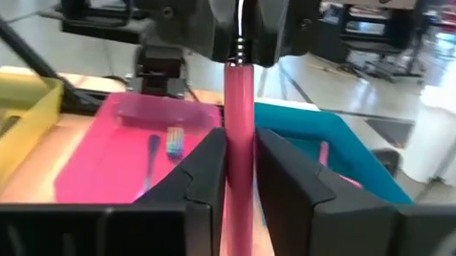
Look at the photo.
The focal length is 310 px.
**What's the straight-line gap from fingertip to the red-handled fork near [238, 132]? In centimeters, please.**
1.2

